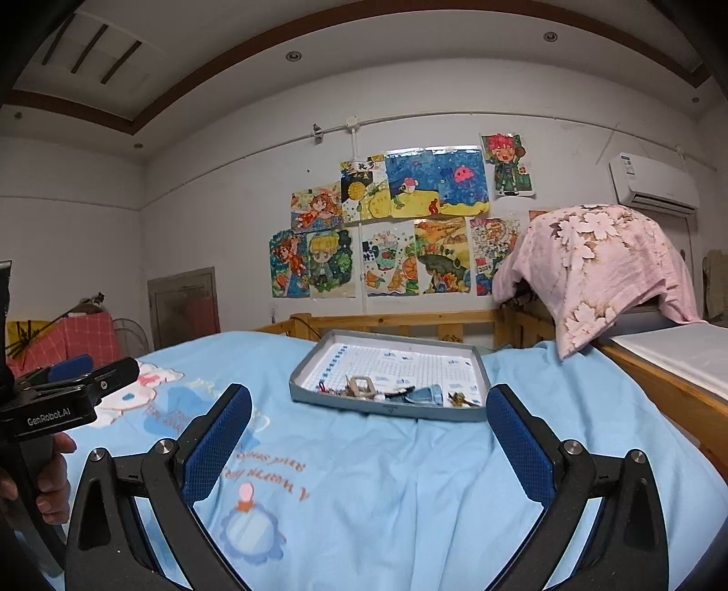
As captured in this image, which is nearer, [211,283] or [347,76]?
[347,76]

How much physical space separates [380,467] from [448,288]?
1096 mm

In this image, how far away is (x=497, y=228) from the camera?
3.902 feet

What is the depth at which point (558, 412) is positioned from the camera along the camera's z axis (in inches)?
11.79

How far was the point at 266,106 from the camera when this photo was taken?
1.44 meters

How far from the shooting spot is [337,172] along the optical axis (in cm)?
136.2

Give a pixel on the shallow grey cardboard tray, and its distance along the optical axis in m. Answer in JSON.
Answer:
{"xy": [481, 378], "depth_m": 0.495}

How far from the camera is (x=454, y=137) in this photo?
3.893 ft

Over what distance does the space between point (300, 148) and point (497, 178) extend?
109.0 cm

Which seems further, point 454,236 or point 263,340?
point 454,236

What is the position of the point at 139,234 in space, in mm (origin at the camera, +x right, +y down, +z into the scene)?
(-2088, -671, 1887)

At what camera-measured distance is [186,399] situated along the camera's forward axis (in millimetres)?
384

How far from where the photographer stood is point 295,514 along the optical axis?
208mm

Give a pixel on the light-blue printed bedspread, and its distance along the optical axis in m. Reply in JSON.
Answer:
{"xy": [410, 491], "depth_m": 0.254}

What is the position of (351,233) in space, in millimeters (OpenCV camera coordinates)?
(-72, -370, 1374)

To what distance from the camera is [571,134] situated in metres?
1.00

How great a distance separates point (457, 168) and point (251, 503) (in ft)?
4.72

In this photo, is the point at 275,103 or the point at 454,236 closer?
the point at 454,236

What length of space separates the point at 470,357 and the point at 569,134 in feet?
4.71
